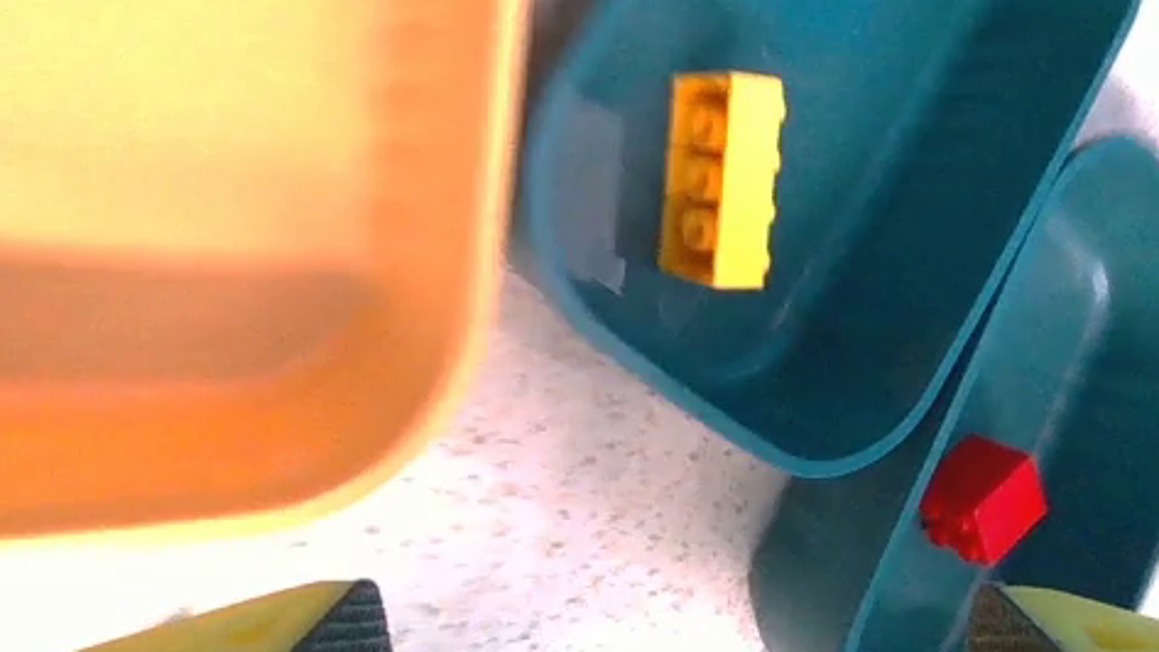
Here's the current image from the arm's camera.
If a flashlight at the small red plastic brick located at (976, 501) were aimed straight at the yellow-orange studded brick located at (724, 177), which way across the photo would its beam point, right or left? left
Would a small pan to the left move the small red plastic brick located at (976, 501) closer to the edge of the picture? yes
